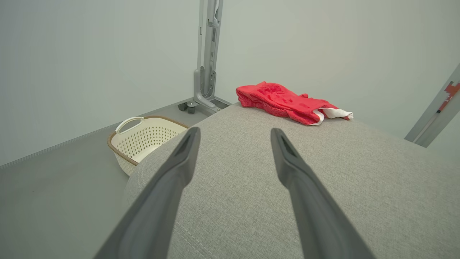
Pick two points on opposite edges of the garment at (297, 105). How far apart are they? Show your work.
True span: about 25.8 cm
Edge pixels: (236, 88), (336, 117)
Apparent span = sqrt((336 - 236)^2 + (117 - 88)^2) = 104 px
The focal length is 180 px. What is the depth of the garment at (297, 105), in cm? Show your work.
Distance from the camera = focal length * true span / apparent span = 180 * 25.8 / 104 = 44.7 cm
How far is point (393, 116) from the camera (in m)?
0.658
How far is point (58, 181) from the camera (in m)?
0.545
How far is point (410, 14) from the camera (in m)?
0.532
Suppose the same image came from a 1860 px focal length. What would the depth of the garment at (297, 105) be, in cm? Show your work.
Distance from the camera = focal length * true span / apparent span = 1860 * 25.8 / 104 = 461.4 cm
